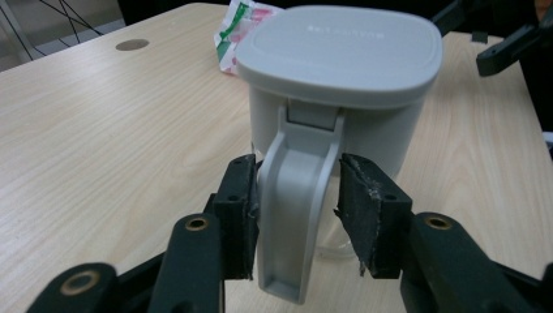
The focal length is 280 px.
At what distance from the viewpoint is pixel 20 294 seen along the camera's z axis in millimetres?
149

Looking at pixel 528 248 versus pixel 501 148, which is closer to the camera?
pixel 528 248

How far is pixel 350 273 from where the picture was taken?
154 millimetres

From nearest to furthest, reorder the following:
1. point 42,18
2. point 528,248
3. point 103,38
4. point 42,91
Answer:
1. point 528,248
2. point 42,91
3. point 103,38
4. point 42,18

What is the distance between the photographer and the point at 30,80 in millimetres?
342

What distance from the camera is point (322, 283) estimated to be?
0.150m

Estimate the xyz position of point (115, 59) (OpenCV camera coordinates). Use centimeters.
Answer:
(-22.2, -13.4, 38.9)

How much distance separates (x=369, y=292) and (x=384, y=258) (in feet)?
0.281

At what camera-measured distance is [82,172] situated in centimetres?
21.8

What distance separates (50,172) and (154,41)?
11.73 inches

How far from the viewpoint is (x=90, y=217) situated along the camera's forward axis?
187mm

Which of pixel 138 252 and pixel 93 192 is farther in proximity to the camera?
pixel 93 192

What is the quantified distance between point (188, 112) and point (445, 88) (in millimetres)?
288

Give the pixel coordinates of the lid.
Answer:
(339,52)

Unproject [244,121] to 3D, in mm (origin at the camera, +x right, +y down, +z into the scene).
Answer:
(-29, -32, 268)

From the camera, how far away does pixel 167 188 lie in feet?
0.673

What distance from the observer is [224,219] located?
0.240 feet

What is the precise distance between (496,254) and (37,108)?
0.411 meters
